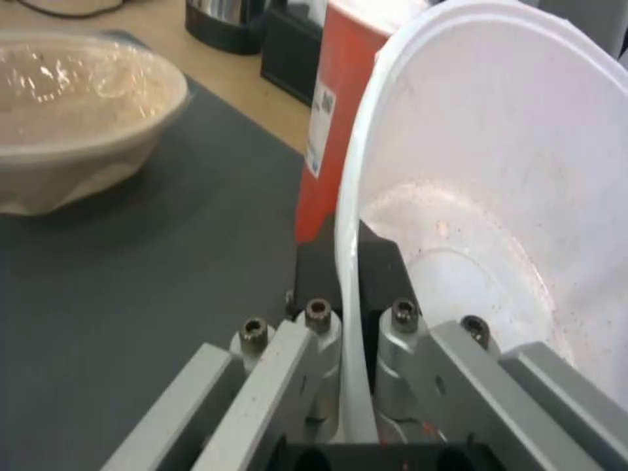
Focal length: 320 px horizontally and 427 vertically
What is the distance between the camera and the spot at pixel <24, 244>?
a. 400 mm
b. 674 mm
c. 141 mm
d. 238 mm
d
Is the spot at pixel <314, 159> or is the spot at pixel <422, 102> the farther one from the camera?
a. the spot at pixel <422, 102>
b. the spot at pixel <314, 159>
b
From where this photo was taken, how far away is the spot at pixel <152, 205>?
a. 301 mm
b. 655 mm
a
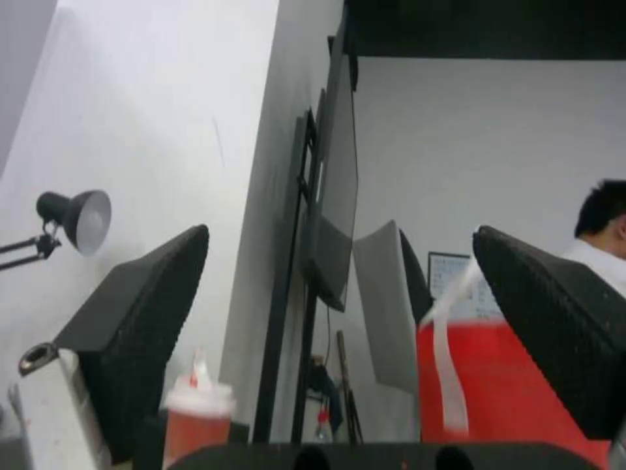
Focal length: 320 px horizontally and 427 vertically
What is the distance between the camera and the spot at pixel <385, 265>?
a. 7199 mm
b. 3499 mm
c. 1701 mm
c
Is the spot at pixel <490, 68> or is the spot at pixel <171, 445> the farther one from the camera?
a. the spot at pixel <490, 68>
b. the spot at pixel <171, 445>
a
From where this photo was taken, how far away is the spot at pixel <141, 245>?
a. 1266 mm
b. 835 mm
b
